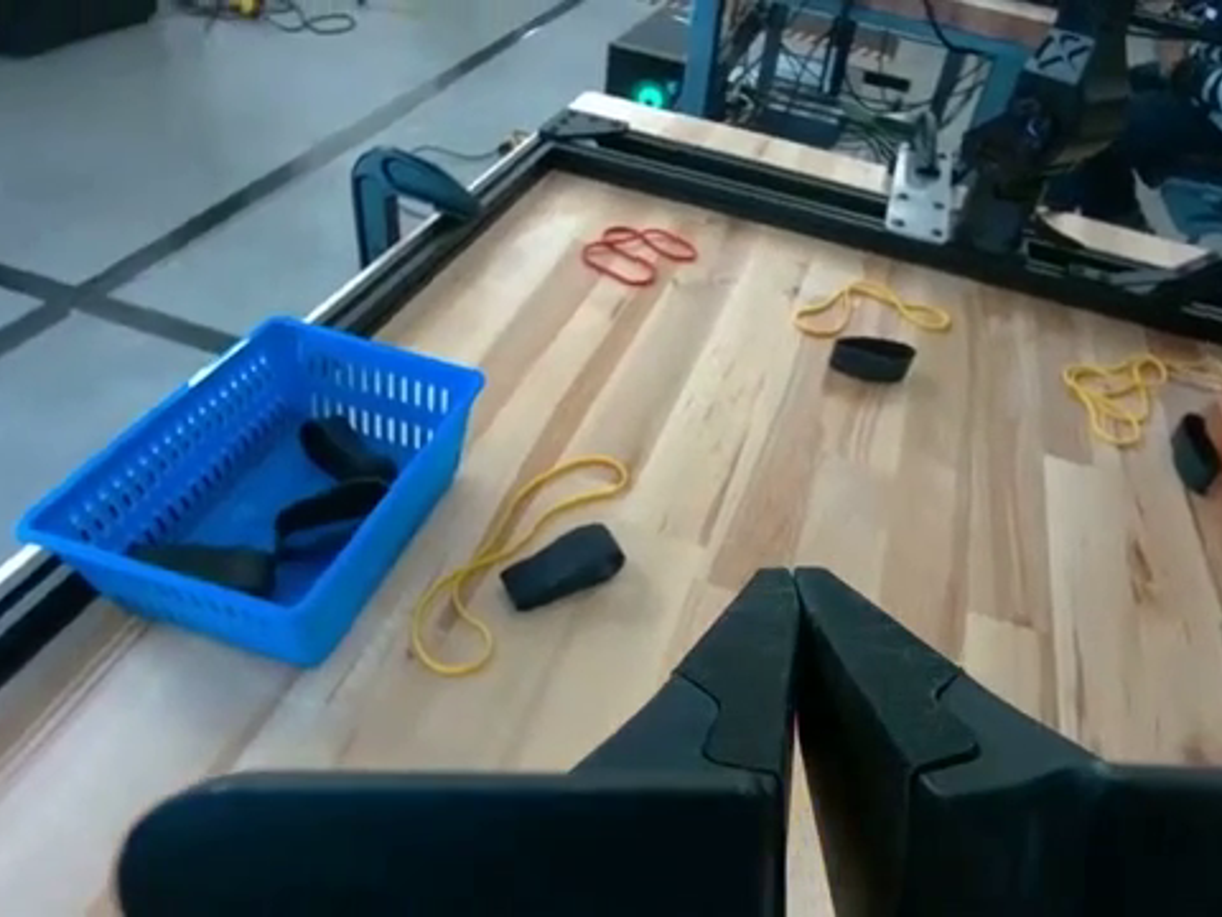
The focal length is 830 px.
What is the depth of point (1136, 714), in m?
0.375
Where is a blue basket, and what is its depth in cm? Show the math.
Location: (194, 480)
Edge pixels: (154, 617), (353, 337)
Apparent span = √((353 − 154)² + (617 − 337)²) = 344 px
Real span ≈ 15.0 cm
Depth = focal length × real span ÷ apparent span = 830 × 15.0 ÷ 344 = 36.2 cm
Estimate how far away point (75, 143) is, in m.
2.303
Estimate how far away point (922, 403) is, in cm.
52.5
